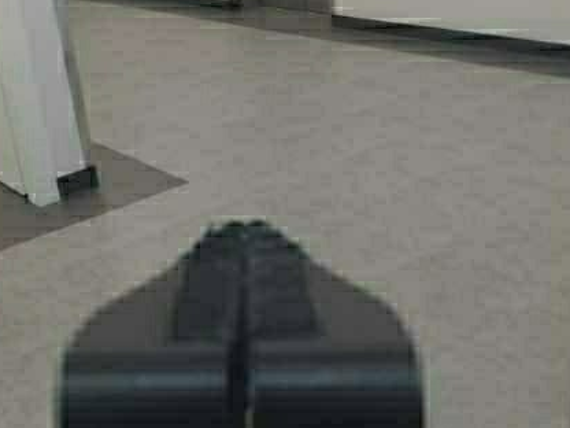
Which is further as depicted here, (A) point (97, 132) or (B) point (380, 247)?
(A) point (97, 132)

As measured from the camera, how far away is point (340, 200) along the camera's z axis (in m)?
3.061

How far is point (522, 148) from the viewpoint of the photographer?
3.340 m

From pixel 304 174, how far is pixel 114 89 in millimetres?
1756

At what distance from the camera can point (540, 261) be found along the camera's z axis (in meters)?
2.529

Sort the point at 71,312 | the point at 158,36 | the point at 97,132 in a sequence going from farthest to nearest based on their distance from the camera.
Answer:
the point at 158,36
the point at 97,132
the point at 71,312

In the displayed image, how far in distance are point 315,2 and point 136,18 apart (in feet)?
4.343

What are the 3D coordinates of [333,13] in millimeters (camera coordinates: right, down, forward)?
(321, -1337, 5899)

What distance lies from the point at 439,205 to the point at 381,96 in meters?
1.267

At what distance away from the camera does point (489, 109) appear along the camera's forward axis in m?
3.805

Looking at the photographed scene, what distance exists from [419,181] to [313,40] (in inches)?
92.79

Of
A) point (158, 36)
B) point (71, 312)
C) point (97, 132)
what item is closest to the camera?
point (71, 312)

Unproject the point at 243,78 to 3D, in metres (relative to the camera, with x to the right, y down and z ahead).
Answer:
(-0.220, -0.707, 4.650)

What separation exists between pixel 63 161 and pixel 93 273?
28.50 inches

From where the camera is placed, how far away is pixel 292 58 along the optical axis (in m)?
4.953

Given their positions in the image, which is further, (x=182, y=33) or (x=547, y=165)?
(x=182, y=33)

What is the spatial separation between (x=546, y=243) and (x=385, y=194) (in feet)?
2.091

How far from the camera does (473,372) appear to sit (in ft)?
6.814

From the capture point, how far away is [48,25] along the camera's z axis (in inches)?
123.56

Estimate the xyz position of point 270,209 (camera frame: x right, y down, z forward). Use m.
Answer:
(-0.050, -0.016, 3.010)

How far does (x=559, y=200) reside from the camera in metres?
2.888

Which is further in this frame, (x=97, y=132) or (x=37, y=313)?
(x=97, y=132)

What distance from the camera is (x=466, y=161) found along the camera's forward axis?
10.769 feet
